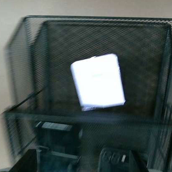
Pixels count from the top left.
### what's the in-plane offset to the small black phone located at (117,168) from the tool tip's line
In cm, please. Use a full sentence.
In the wrist camera view, aligning the jaws with the small black phone located at (117,168) takes a move of 4.6 cm to the right and 6.2 cm down.

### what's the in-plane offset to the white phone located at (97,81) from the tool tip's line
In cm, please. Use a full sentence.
In the wrist camera view, aligning the jaws with the white phone located at (97,81) takes a move of 1.6 cm to the right and 7.1 cm up.

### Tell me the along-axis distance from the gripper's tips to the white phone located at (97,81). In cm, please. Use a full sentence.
The forward distance from the fingertips along the tool axis to the white phone located at (97,81) is 12.2 cm.

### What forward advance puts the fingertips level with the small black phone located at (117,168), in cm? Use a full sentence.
Measured along the approach axis, the fingertips are short of the small black phone located at (117,168) by 7.7 cm.

